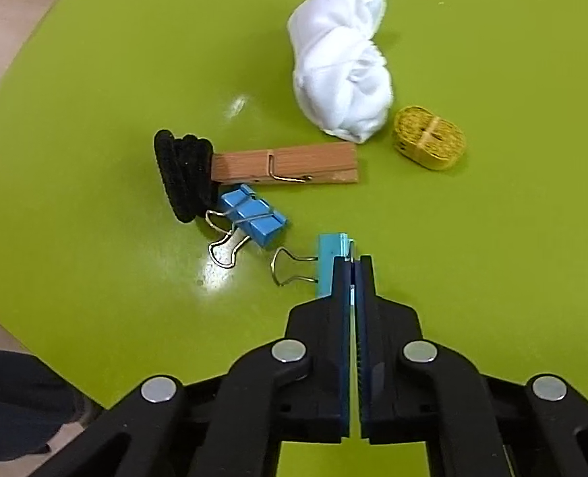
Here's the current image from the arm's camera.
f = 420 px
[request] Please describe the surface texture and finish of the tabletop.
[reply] The tabletop is smooth and somewhat glossy, with bright spots of reflected light.
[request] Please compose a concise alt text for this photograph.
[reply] A black gripper reaches toward small household and office items on a green tabletop.
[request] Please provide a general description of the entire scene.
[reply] A black two-fingered gripper extends over a green surface holding several small objects. These include a wooden clothespin, two blue-toned binder clips, a black looped band, a coiled yellow item and a bundle of white cloth-like material. Part of a dark garment is visible at the lower left, beyond the edge of the surface.
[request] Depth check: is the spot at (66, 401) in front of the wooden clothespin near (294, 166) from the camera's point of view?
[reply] No
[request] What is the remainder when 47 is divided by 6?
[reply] The remainder is 5, because 6 multiplied by 7 equals 42 and 47 minus 42 equals 5.
